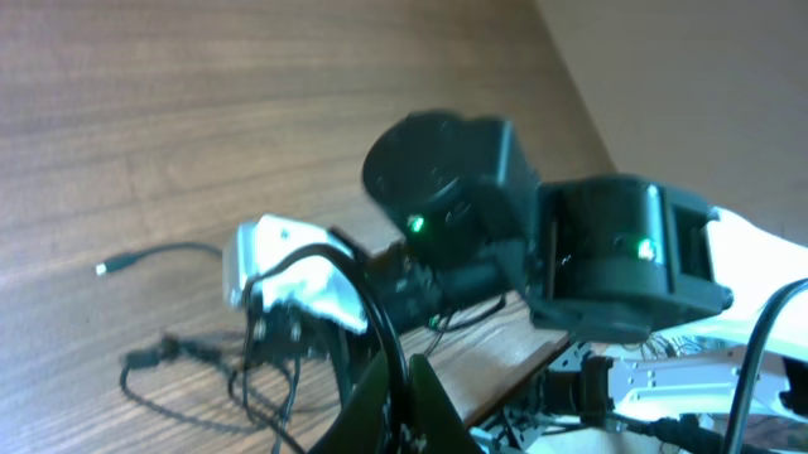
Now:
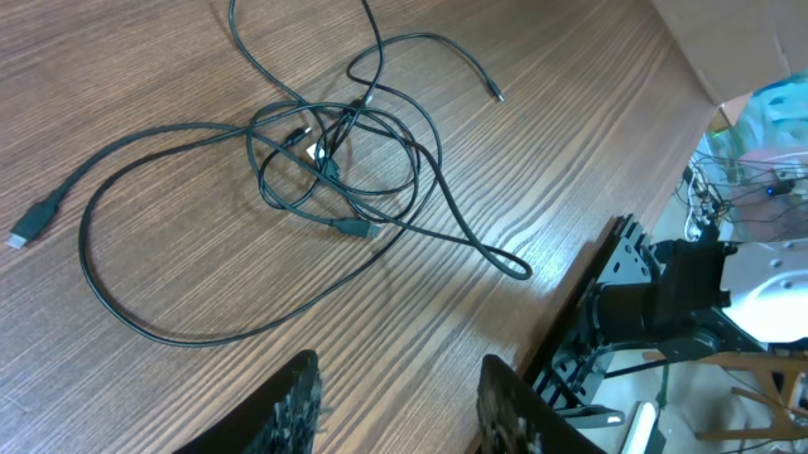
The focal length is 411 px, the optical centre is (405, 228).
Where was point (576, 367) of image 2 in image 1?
[520, 419]
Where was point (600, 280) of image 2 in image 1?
[550, 366]
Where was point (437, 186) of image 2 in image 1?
hidden
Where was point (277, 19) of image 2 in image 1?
hidden
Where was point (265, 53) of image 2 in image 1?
hidden
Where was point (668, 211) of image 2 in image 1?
hidden
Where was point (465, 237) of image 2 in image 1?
hidden
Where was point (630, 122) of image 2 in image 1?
hidden
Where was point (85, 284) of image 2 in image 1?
hidden
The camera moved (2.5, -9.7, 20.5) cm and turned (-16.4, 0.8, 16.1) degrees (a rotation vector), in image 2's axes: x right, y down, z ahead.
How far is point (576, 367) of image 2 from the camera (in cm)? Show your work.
Same point in image 1: (520, 419)
Lens distortion: small
Without the rotation = (520, 419) rotated by (16.4, -0.8, -16.1) degrees = (535, 256)
Disparity in y = 256 − 367 = -111 px
Pixels from centre = 256 − 228 = 28 px
Depth = (focal length × move down − pixels from centre × move ahead) / disparity = (411 × (-9.7) − 28 × 20.5) / (-111) = (-3986.7 − 574) / (-111) = -4560.7 / (-111) = 41.1 cm
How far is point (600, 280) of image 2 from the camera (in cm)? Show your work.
Same point in image 1: (550, 366)
Lens distortion: small
Without the rotation = (550, 366) rotated by (16.4, -0.8, -16.1) degrees = (553, 203)
Disparity in y = 203 − 280 = -77 px
Pixels from centre = 203 − 228 = -25 px
Depth = (focal length × move down − pixels from centre × move ahead) / disparity = (411 × (-9.7) − (-25) × 20.5) / (-77) = (-3986.7 − (-512.5)) / (-77) = -3474.2 / (-77) = 45.1 cm
